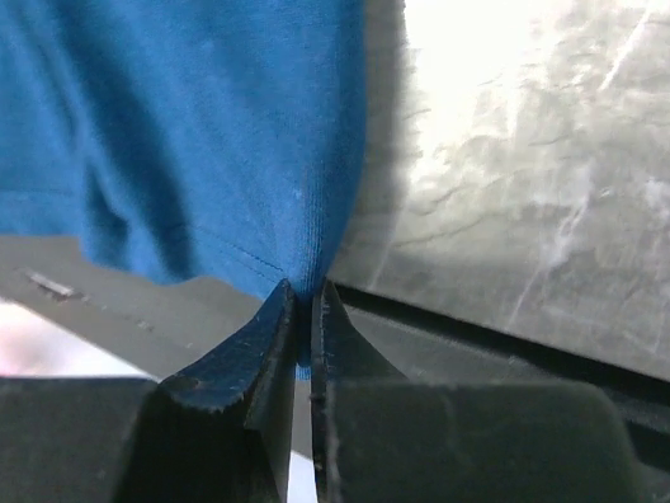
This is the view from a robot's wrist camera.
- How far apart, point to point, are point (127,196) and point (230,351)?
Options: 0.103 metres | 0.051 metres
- 0.103 metres
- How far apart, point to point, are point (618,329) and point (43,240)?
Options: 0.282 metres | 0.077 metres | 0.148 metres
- 0.282 metres
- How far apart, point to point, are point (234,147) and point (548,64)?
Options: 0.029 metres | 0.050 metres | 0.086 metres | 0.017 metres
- 0.086 metres
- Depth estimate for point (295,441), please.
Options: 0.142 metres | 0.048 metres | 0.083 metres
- 0.048 metres
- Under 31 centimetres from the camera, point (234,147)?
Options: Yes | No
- Yes
